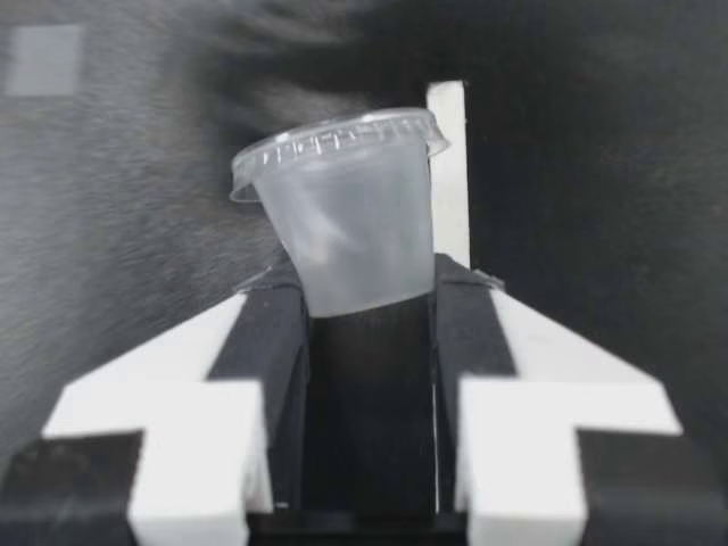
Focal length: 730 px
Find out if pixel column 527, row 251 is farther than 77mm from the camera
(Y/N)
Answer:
Y
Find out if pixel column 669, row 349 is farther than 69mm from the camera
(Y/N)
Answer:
Y
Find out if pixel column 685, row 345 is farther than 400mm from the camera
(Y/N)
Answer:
N
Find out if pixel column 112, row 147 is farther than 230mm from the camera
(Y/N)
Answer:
N
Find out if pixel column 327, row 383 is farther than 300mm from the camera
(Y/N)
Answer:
N
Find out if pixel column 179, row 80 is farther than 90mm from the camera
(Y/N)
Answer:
Y
